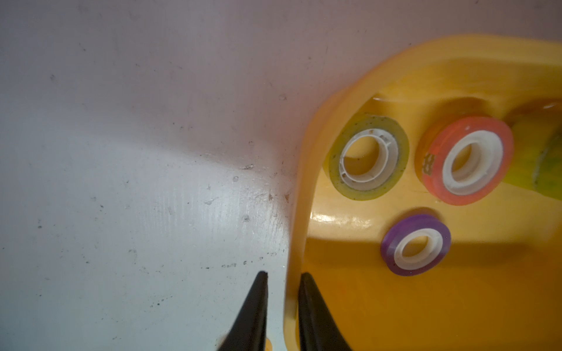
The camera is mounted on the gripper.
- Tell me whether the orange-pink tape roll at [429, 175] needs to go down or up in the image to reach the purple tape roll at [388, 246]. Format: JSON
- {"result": "down"}
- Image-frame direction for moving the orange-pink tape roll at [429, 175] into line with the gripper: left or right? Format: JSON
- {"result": "left"}
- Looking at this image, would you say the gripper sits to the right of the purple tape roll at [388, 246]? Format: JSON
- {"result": false}
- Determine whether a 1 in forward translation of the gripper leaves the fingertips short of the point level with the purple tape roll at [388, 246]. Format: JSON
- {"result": true}
